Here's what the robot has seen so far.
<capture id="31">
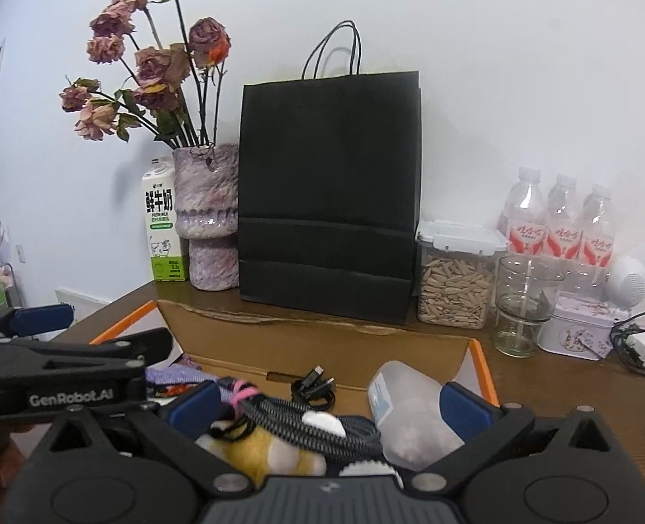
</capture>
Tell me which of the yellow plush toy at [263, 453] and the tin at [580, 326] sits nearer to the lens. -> The yellow plush toy.
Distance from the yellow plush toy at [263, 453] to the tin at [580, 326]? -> ~40.2 cm.
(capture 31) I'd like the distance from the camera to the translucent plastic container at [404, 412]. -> ~19.1 cm.
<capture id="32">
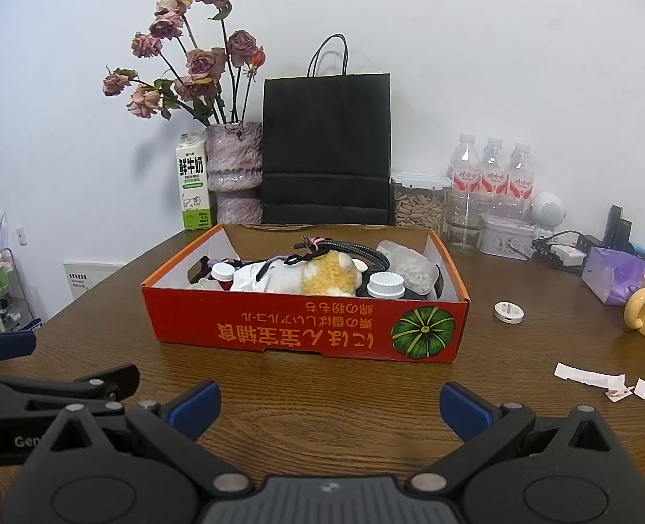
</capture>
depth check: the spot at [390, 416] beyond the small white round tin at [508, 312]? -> No.
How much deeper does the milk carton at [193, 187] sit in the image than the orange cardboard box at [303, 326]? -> ~42.5 cm.
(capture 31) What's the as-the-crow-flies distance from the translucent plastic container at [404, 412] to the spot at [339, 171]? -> ~30.8 cm.
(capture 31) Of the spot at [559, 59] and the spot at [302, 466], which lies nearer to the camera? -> The spot at [302, 466].
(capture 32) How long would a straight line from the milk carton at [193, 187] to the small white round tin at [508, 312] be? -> ~68.1 cm.
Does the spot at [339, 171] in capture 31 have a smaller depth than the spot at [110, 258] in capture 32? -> Yes.
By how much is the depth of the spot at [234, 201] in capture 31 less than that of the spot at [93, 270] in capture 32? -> 54.3 cm.
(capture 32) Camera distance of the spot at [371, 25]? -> ~59.5 cm.
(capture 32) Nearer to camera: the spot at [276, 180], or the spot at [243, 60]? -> The spot at [243, 60].
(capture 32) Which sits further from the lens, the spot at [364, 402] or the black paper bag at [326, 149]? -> The black paper bag at [326, 149].
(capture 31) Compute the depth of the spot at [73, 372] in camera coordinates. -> ~9.0 cm.
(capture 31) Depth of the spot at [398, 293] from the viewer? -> ~42.6 cm.
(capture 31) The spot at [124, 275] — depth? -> ~79.4 cm.
